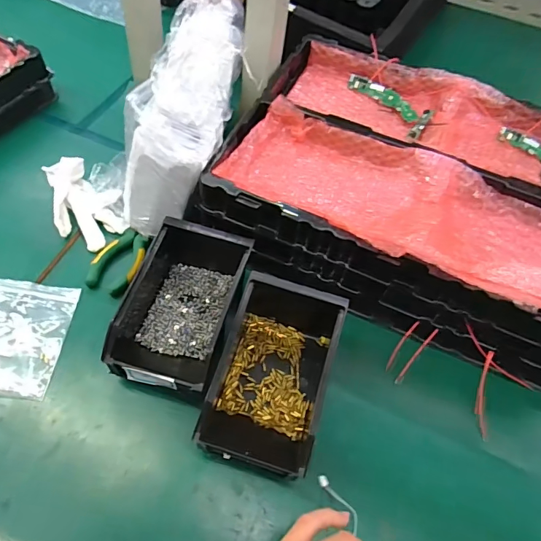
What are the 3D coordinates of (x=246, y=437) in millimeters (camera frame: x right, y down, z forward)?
(-24, 163, 415)

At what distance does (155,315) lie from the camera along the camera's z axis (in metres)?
0.48

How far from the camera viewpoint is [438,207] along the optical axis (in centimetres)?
48.8

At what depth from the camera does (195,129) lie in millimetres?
486

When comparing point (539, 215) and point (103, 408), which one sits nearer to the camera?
point (103, 408)

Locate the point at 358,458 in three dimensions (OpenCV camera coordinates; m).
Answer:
(0.087, 0.186, 0.425)

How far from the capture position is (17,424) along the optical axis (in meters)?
0.41

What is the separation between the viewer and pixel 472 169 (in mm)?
508

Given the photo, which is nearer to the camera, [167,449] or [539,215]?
[167,449]

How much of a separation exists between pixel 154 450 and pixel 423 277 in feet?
1.03

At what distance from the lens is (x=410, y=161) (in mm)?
520

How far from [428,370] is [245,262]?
235 millimetres

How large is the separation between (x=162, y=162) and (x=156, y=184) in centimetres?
3.1

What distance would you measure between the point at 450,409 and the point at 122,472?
0.34 meters

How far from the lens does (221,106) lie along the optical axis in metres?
0.51

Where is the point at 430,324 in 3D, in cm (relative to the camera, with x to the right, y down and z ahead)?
(17.9, 6.0, 48.5)

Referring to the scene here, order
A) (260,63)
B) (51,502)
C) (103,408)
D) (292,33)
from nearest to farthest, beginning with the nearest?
(51,502)
(103,408)
(260,63)
(292,33)

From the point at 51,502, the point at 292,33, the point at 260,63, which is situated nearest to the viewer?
the point at 51,502

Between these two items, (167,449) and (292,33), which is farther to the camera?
(292,33)

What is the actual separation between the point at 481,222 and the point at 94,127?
556 millimetres

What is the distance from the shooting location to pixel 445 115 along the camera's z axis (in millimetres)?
589

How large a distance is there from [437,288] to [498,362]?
0.12m

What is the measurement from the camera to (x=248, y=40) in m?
0.54
